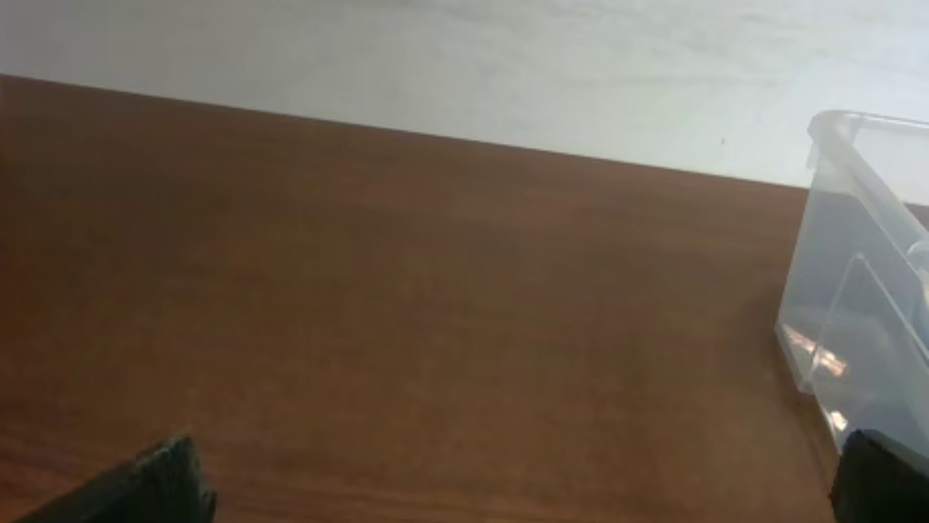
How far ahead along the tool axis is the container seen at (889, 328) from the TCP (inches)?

6.6 inches.

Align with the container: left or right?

Right.

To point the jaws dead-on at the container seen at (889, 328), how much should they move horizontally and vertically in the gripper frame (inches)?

Right 6.2 inches and down 3.5 inches.

